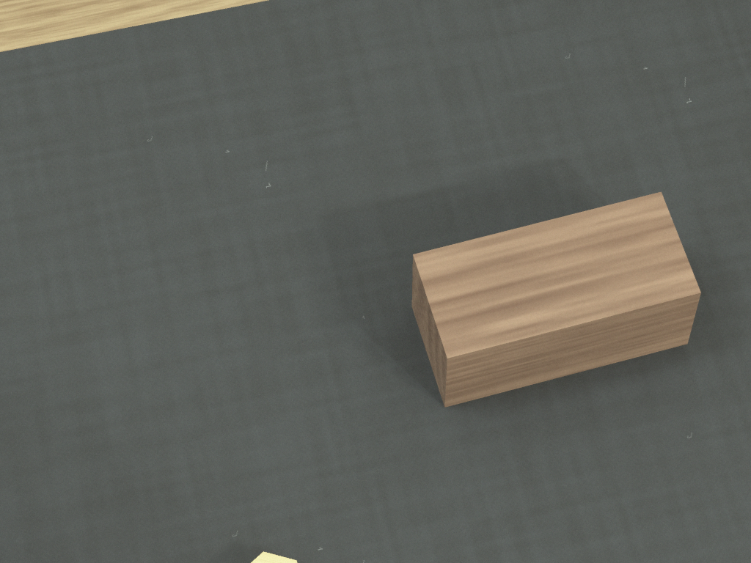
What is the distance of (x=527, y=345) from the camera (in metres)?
0.74

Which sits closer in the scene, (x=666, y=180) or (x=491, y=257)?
(x=491, y=257)

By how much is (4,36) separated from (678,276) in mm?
1310

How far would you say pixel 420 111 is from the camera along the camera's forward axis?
822 mm

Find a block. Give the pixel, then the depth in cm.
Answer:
(554, 298), 74.4 cm

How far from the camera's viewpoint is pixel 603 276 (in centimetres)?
74.8

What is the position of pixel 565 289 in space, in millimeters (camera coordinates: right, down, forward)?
(62, 3, 745)

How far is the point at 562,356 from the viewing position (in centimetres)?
75.8

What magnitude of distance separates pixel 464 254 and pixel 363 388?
2.33 inches

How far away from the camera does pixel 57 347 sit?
0.78m

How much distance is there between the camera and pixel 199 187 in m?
0.81

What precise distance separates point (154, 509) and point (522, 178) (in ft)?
0.58

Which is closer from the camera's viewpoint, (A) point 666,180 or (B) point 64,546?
(B) point 64,546

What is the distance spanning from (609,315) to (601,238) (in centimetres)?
2.8

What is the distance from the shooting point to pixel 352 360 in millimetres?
776

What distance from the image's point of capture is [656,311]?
0.75 metres

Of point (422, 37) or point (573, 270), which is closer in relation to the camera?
point (573, 270)

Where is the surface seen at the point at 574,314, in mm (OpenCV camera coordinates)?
(64, 11, 741)
